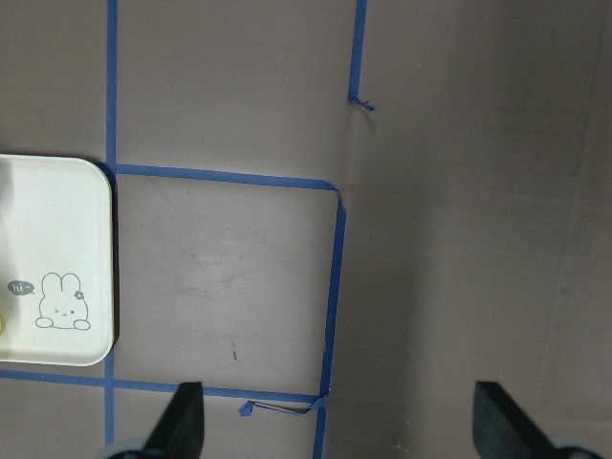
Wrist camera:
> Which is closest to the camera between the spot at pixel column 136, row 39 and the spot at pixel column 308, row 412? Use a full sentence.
Between the spot at pixel column 136, row 39 and the spot at pixel column 308, row 412, the lens is nearest to the spot at pixel column 136, row 39.
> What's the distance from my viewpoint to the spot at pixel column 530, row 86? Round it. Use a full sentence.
In this image, the depth of the spot at pixel column 530, row 86 is roughly 44 centimetres.
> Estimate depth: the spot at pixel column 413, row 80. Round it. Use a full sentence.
The distance between the lens and the spot at pixel column 413, row 80 is 43 centimetres.
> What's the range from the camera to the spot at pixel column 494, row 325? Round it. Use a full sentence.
The depth of the spot at pixel column 494, row 325 is 48 centimetres.
